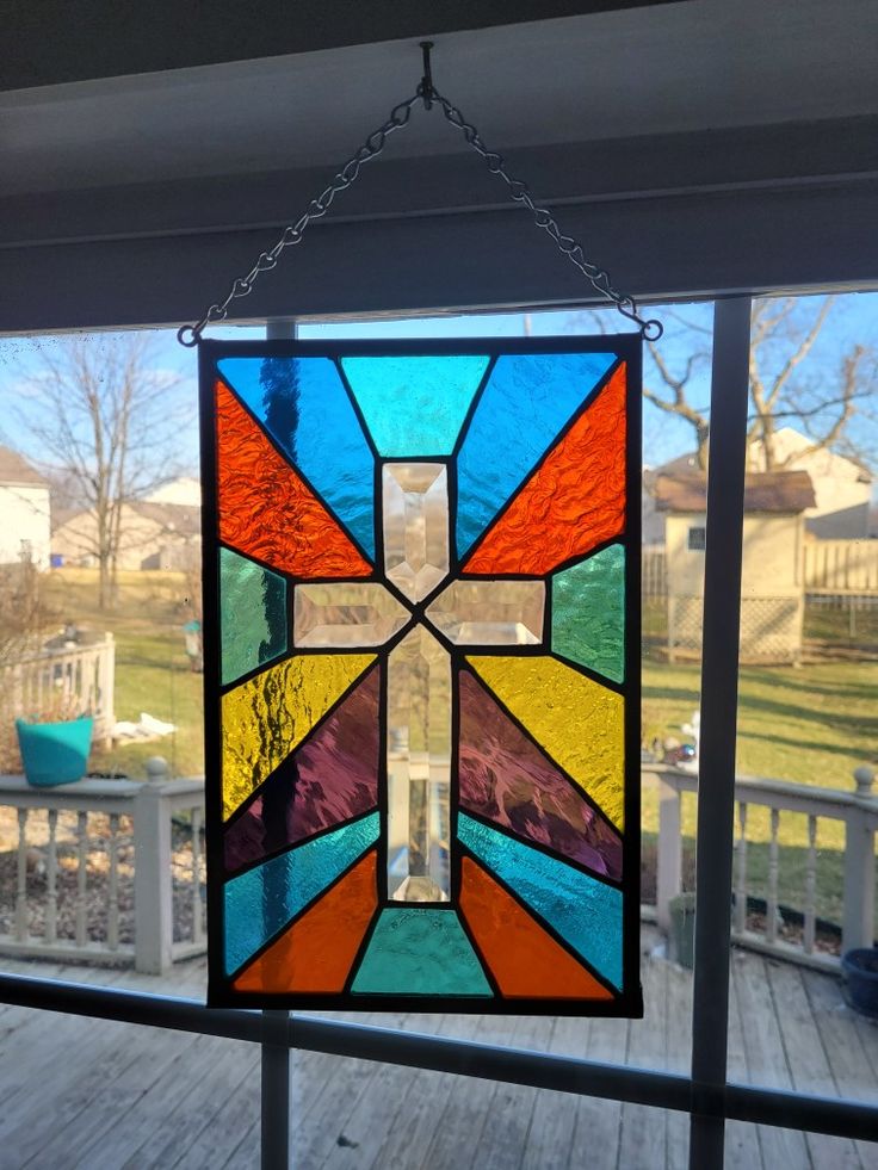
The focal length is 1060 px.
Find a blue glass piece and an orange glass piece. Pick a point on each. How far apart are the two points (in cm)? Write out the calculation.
Blue glass piece: at (517, 429), depth ≈ 64.5 cm
Orange glass piece: at (566, 495), depth ≈ 63.7 cm
Gap across the image ≈ 5.0 cm
Depth gap = 64.5 - 63.7 = 0.8 cm
Total distance = √(gap across the image² + depth gap²) = √(5.0² + 0.8²) = 5.1 cm
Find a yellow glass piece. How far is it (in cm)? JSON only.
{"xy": [567, 722], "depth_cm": 63.9}
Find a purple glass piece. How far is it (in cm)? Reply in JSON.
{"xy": [526, 787], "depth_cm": 65.1}
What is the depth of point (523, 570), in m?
0.649
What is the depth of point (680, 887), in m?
0.832
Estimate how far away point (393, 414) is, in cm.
65.8
